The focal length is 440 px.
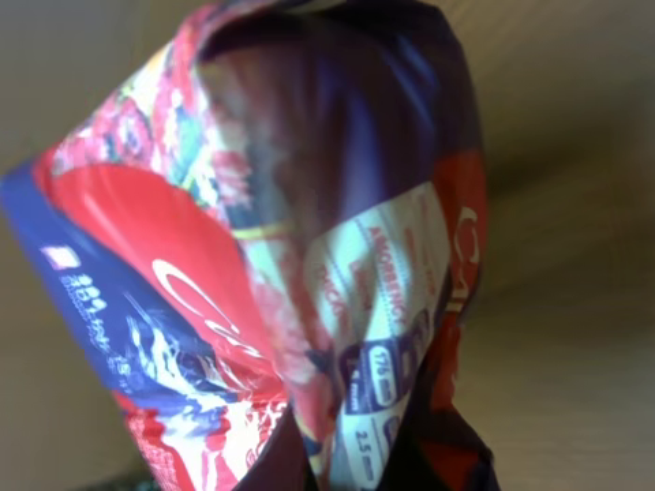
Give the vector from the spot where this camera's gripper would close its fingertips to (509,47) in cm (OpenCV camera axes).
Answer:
(7.9, -12.3, 9.9)

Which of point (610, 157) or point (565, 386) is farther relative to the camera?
point (565, 386)

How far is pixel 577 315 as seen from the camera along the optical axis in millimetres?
185

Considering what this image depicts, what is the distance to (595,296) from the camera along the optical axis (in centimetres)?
17.8

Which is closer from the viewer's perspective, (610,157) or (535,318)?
(610,157)

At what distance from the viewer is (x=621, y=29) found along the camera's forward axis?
0.160 meters

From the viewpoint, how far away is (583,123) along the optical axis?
0.175 meters

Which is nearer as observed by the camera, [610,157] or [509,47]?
[610,157]

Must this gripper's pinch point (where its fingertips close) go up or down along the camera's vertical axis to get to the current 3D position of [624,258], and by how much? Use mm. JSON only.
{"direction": "up", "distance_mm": 29}

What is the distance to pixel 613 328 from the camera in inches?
6.86

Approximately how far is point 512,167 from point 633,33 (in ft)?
0.217

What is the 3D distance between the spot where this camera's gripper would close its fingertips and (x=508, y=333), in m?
0.144

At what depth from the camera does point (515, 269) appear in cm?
20.5

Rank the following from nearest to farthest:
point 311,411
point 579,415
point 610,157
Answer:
1. point 311,411
2. point 610,157
3. point 579,415

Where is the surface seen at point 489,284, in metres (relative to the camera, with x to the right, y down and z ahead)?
(0.080, 0.019, 0.217)

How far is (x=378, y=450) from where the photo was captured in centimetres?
6.7

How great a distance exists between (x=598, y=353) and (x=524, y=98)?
0.374 feet

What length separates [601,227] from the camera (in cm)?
17.4

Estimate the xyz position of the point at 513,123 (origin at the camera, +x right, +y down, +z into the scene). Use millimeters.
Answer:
(85, -55, 197)

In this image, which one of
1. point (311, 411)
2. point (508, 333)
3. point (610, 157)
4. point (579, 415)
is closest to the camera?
point (311, 411)

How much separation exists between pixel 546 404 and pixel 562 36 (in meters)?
0.161

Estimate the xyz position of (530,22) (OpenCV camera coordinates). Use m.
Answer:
(0.088, -0.096, 0.186)

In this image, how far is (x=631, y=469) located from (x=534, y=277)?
0.086 m

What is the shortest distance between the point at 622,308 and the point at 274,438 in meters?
0.162

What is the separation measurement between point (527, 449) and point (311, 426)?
0.611 feet

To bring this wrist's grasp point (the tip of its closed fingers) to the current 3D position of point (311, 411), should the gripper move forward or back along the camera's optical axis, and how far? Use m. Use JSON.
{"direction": "back", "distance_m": 0.026}

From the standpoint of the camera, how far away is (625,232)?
0.167m
